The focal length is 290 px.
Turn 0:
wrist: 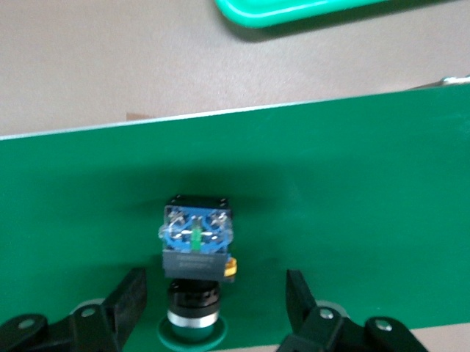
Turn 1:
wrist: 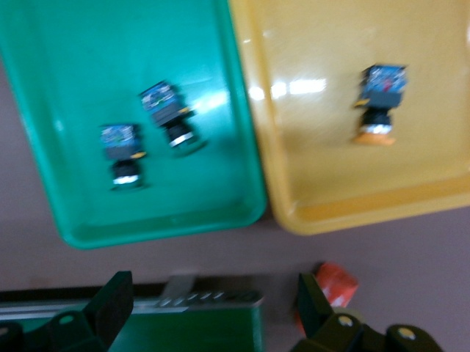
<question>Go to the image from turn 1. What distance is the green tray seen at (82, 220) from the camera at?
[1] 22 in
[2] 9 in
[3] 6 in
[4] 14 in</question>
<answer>[4]</answer>
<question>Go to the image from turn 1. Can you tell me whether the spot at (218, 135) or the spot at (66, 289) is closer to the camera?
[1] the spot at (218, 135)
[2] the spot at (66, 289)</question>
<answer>[1]</answer>
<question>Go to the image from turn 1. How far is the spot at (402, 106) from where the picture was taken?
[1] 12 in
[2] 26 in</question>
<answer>[1]</answer>
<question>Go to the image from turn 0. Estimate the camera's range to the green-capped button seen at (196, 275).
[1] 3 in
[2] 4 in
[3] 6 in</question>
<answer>[3]</answer>
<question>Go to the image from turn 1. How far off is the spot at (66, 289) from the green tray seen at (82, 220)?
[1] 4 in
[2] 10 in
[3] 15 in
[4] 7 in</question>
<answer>[1]</answer>
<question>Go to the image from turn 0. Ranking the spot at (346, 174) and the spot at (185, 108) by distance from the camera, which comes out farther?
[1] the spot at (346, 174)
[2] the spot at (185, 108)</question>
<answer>[2]</answer>
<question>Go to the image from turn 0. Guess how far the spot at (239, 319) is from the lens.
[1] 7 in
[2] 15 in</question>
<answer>[1]</answer>
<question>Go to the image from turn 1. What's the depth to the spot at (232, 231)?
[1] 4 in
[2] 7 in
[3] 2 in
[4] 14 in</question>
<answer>[4]</answer>
